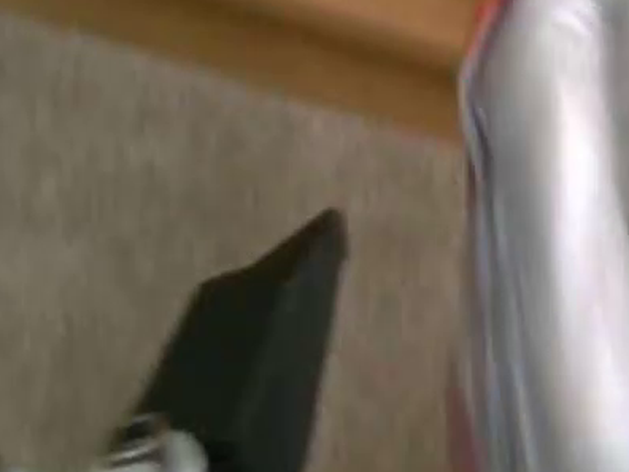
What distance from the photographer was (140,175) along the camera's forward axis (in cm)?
45.8

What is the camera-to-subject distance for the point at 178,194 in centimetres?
45.5

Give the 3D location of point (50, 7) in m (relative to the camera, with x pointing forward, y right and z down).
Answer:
(0.502, -0.152, -0.102)

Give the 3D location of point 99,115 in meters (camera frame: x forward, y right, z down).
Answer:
(0.477, -0.118, -0.051)

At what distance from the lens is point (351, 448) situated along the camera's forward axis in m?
0.390

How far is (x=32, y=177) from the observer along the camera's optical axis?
452 mm

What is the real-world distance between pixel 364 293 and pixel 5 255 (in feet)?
0.593

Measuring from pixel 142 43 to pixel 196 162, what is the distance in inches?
2.99

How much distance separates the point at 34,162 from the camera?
0.456 metres

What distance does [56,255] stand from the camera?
429 mm

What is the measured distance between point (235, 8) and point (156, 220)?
4.09 inches

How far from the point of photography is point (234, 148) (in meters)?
0.477

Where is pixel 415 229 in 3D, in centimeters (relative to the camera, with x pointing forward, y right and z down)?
(46.6, 6.2, -0.3)

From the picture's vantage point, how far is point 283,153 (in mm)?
479

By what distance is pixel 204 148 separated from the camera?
1.555 feet
